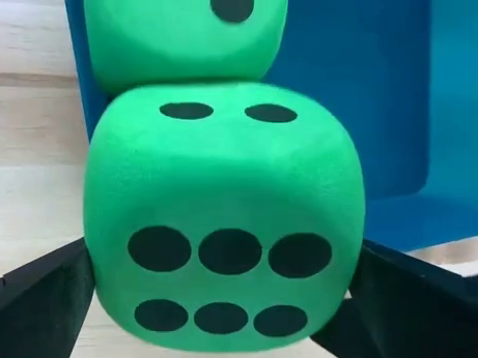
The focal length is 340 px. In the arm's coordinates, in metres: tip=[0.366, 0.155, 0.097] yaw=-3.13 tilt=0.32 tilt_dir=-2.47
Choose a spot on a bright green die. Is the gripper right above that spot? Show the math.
Bright green die: at (225, 216)
Where the gripper would land: (222, 247)
Error right in the picture ≈ -0.007 m
Error up in the picture ≈ 0.015 m
Picture right, in the arm's axes = (cos(yaw), sin(yaw)) = (cos(-3.13), sin(-3.13)) = (-1.000, -0.012)
Picture up, in the arm's axes = (-sin(yaw), cos(yaw)) = (0.012, -1.000)
Move = error right × picture right + error up × picture up = -0.007 × (-1.000, -0.012) + 0.015 × (0.012, -1.000) = (0.007, -0.015) m
Target = tip + move = (0.366, 0.155) + (0.007, -0.015) = (0.373, 0.140) m
Distance to move = √(0.007² + (-0.015)²) = 0.017 m
Lined up (within 0.02 m)? 0.017 < 0.02, so yes
